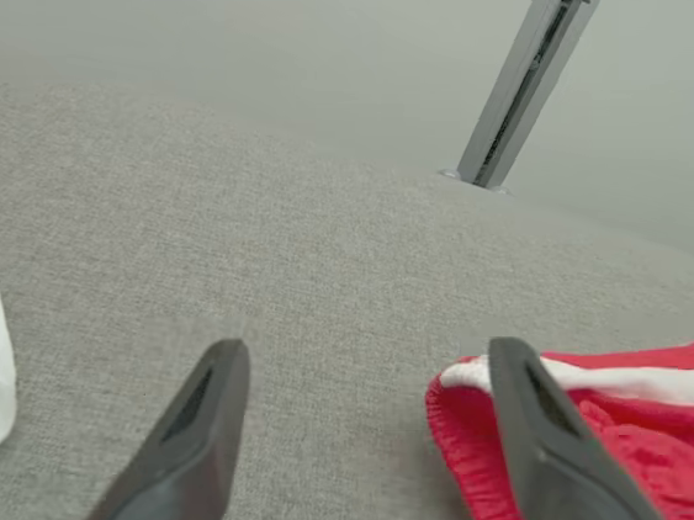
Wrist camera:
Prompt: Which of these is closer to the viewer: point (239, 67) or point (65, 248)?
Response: point (65, 248)

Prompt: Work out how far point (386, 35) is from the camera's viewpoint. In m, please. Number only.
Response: 0.698

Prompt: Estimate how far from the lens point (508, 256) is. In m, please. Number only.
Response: 0.336

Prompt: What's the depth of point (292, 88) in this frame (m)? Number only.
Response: 0.734

